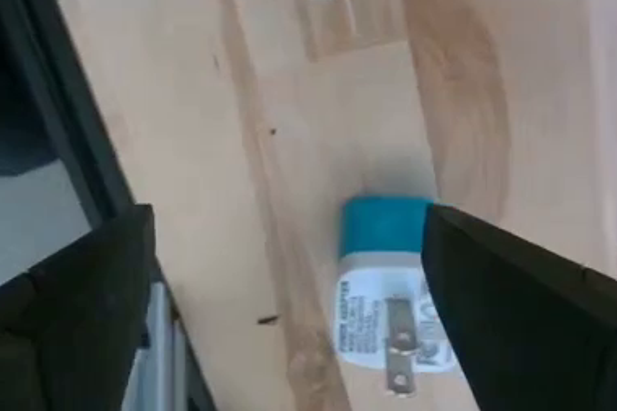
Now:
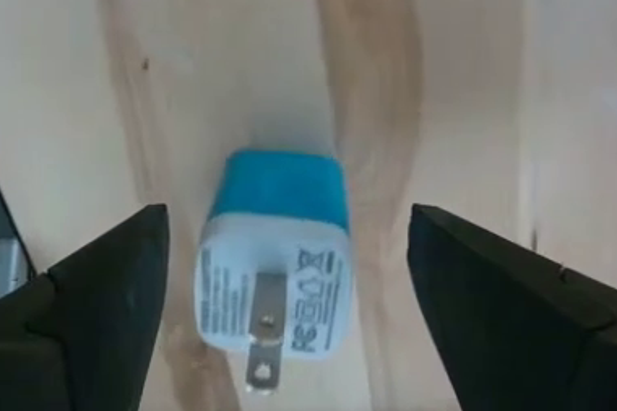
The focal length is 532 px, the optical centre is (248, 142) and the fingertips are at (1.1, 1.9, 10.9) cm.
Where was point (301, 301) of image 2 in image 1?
[423, 322]
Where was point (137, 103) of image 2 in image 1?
[265, 163]
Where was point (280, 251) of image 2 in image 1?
[406, 280]
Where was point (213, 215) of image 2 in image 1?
[345, 253]
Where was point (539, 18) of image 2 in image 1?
[609, 75]
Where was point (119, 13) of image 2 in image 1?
[252, 92]
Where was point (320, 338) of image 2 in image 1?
[441, 353]
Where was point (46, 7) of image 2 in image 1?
[192, 91]
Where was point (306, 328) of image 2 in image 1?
[428, 345]
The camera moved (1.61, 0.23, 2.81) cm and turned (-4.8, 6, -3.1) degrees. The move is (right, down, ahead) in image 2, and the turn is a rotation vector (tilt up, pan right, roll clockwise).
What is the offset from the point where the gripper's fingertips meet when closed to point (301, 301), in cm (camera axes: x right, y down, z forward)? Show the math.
Match in image 1: (423, 322)
Lens distortion: small
Without the rotation = (423, 322) rotated by (4.8, -6, 3.1) degrees = (351, 277)
Disparity in x = 351 - 301 = 50 px
Pixels from centre = 351 - 248 = 103 px
Depth = (focal length * move right - pixels from centre * move ahead) / disparity = (532 * 1.61 - 103 * 2.81) / 50 = (856.52 - 289.43) / 50 = 567.09 / 50 = 11.3 cm
Right of the camera = (x - centre x) * depth / focal length = (301 - 248) * 11.3 / 532 = 1.1 cm
Down from the camera = (y - centre y) * depth / focal length = (301 - 142) * 11.3 / 532 = 3.4 cm
From the fingertips = (right, down, depth) - fingertips = (1.1, 3.4, 11.3) - (1.1, 1.9, 10.9) = (0.0, 1.5, 0.4) cm
Between the fingers? maybe
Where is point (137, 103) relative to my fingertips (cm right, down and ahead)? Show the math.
Match in image 1: (265, 163)
Lens distortion: small
Without the rotation = (265, 163) rotated by (4.8, -6, 3.1) degrees = (209, 118)
Disparity in x = 209 - 137 = 72 px
Pixels from centre = 209 - 248 = -39 px
Depth = (focal length * move right - pixels from centre * move ahead) / disparity = (532 * 1.61 - (-39) * 2.81) / 72 = (856.52 - (-109.59)) / 72 = 966.11 / 72 = 13.4 cm
Right of the camera = (x - centre x) * depth / focal length = (137 - 248) * 13.4 / 532 = -2.8 cm
Down from the camera = (y - centre y) * depth / focal length = (103 - 142) * 13.4 / 532 = -1.0 cm
From the fingertips = (right, down, depth) - fingertips = (-2.8, -1.0, 13.4) - (1.1, 1.9, 10.9) = (-3.9, -2.9, 2.5) cm
Between the fingers? no
